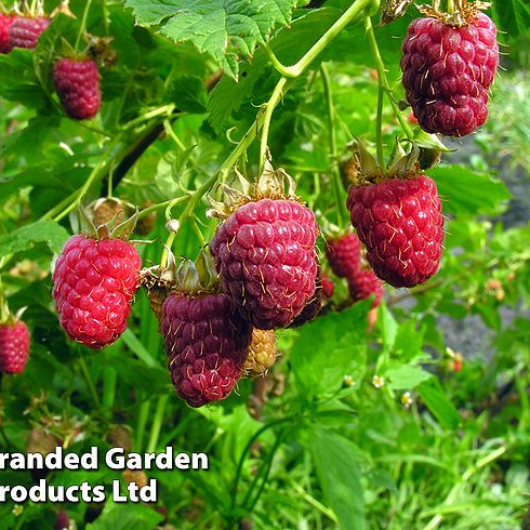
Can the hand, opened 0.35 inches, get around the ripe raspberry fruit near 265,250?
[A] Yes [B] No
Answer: B
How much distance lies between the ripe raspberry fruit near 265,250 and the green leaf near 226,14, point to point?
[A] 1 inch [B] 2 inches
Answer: B
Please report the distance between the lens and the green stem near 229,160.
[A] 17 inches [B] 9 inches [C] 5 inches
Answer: B
